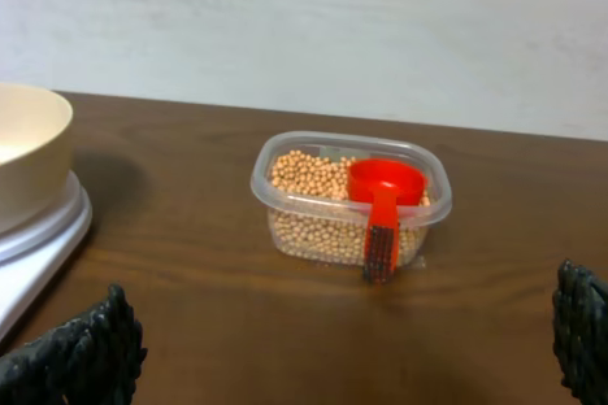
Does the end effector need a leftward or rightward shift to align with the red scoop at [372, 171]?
Right.
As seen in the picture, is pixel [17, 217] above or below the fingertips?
Above.
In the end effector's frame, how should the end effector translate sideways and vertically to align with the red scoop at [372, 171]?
3.3cm to the right / 8.4cm down.
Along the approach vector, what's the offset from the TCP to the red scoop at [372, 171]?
26.2cm.
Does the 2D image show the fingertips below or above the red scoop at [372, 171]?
Below.
